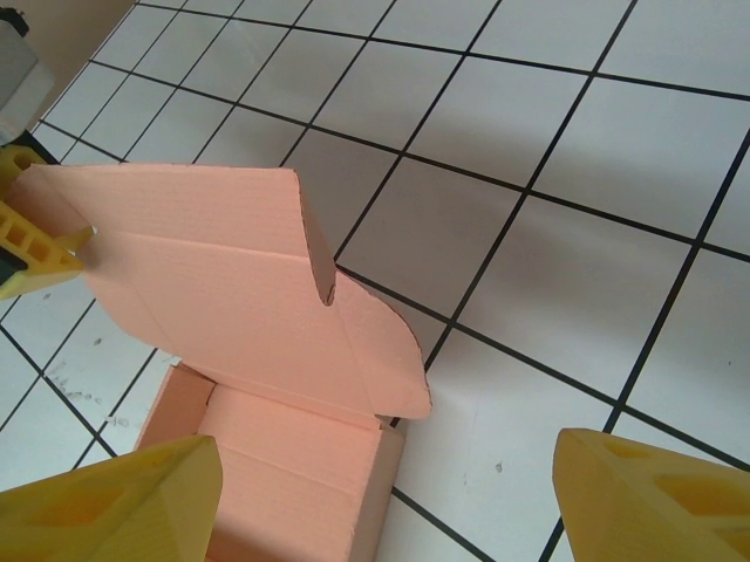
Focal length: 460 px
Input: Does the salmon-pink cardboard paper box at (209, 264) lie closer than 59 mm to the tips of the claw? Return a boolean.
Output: false
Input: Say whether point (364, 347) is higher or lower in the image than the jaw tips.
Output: higher
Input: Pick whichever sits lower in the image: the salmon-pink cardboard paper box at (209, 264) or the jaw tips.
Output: the jaw tips
